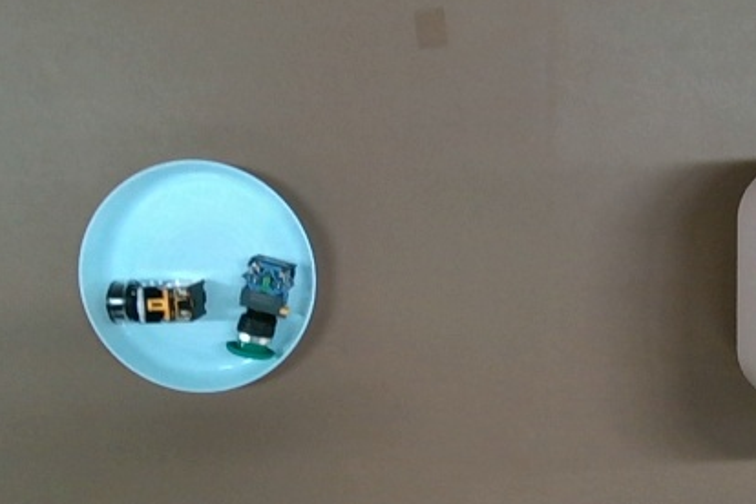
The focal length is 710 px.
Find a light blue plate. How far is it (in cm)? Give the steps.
Pixel: (190, 218)
Edge pixels: (79, 276), (315, 276)
Apparent size = 315 - 79 = 236 px
Actual size ≈ 18.6 cm
Depth = focal length × actual size / apparent size = 710 × 18.6 / 236 = 56.0 cm
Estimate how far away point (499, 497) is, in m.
0.603
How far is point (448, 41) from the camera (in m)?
0.554
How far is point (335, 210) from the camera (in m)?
0.569
